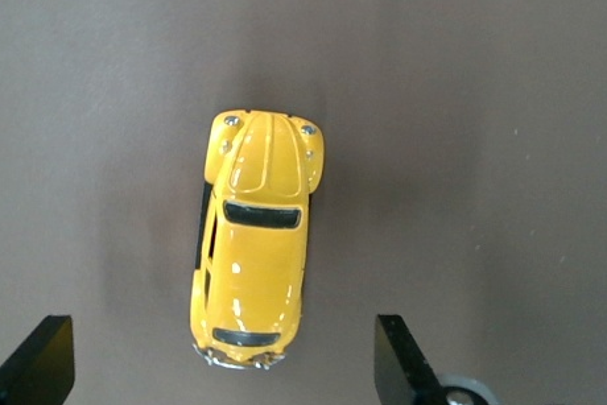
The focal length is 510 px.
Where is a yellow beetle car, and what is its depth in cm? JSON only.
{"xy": [263, 165], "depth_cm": 19.8}
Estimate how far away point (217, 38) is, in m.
0.217
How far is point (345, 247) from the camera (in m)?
0.230
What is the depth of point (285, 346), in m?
0.211
